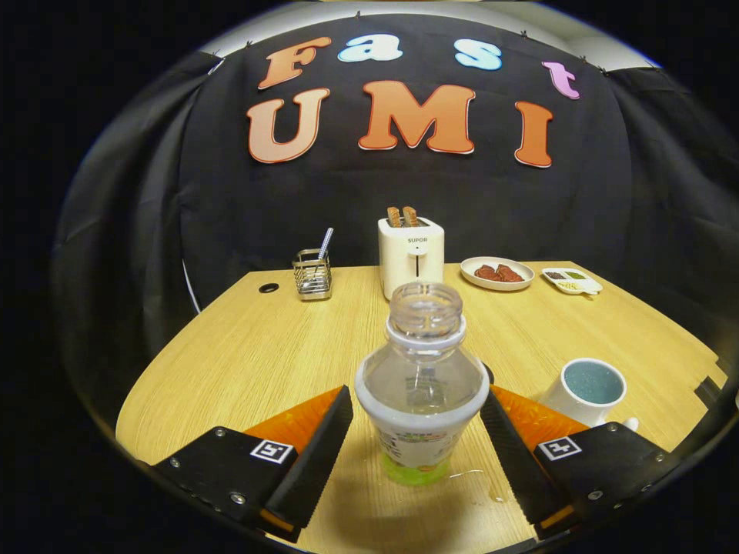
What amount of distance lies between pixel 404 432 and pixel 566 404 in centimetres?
17.1

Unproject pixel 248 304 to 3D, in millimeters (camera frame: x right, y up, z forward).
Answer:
(-256, -61, 483)

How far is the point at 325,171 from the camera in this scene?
2.074 ft

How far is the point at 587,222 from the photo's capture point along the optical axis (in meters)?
0.670

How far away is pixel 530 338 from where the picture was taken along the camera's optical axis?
0.346 m

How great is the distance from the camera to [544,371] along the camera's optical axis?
10.55 inches

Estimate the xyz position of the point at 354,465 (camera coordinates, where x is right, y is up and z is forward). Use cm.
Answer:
(-2.5, -19.3, 16.6)

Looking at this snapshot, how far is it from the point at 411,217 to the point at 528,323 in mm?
325

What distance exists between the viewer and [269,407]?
0.767 feet

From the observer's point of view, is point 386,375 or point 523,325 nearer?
point 386,375

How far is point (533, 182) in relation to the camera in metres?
0.631

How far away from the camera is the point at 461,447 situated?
17.3cm

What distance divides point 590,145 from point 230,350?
1.278 meters

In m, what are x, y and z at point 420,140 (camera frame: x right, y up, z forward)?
(0.121, 0.437, 0.594)

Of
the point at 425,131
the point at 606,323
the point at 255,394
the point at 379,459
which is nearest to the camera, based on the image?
the point at 379,459

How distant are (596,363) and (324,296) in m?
0.452

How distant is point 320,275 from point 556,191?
800 mm

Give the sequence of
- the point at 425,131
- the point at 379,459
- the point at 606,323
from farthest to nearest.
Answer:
1. the point at 425,131
2. the point at 606,323
3. the point at 379,459

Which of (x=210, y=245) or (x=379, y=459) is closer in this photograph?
(x=379, y=459)

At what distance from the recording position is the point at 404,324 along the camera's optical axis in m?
0.093

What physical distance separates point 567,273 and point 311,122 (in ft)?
2.912

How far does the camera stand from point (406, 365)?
0.324ft

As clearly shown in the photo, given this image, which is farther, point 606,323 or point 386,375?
point 606,323
